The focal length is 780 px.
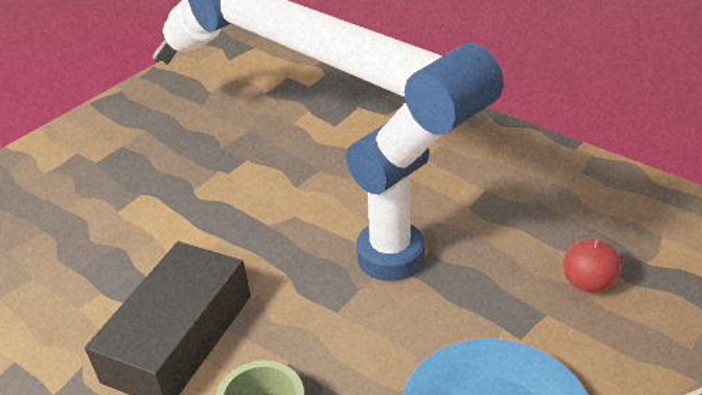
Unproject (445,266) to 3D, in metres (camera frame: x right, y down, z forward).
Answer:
(0.119, 0.089, 0.997)

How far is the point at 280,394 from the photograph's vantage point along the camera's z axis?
0.853 m

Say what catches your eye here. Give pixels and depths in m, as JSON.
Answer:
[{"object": "box", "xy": [169, 324], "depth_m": 0.857}]

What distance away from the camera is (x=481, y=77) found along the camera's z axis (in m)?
0.747

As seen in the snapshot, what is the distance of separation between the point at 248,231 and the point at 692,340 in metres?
0.568

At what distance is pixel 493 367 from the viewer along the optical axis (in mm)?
860

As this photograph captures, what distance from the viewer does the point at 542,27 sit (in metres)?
2.793

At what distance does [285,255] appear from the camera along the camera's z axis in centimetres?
102.9

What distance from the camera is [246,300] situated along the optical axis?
0.966 meters

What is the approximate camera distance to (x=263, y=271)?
100.9 cm

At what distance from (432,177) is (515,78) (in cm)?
150.8

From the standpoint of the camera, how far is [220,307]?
35.63 inches

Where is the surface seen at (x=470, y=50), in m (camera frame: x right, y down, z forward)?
(0.114, -0.141, 0.761)
